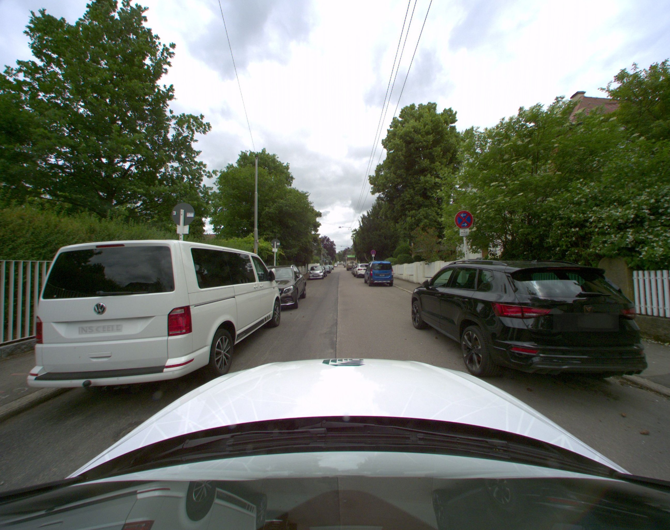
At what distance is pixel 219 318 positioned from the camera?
354 centimetres

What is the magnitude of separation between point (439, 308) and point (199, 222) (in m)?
24.2

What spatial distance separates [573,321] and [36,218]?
30.3ft

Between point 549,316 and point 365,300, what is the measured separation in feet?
26.7

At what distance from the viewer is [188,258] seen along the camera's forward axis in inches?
125

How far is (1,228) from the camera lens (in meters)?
4.45

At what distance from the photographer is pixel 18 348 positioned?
4386mm

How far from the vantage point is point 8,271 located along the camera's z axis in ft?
15.2

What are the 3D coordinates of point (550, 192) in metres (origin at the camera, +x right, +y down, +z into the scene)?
(6.53, -2.17, 7.77)

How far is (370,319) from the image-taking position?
7047 mm

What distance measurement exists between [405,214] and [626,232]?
2178 cm

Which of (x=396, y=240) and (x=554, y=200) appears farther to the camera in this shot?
(x=396, y=240)

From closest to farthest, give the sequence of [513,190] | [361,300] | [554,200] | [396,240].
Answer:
1. [554,200]
2. [513,190]
3. [361,300]
4. [396,240]

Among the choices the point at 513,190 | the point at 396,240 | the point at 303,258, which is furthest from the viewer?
the point at 396,240

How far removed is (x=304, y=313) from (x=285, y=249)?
16183mm

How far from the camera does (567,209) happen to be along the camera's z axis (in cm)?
607

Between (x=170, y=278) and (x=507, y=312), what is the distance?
408 centimetres

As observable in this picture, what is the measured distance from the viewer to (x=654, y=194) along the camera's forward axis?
478 cm

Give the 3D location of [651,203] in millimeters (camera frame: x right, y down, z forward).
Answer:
(5992, -1148, 4818)

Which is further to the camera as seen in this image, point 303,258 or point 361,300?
point 303,258

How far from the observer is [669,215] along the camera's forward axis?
466 cm

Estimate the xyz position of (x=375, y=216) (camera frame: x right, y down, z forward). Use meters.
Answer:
(6.18, -7.90, 42.84)

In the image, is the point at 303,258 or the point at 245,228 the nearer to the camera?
the point at 245,228
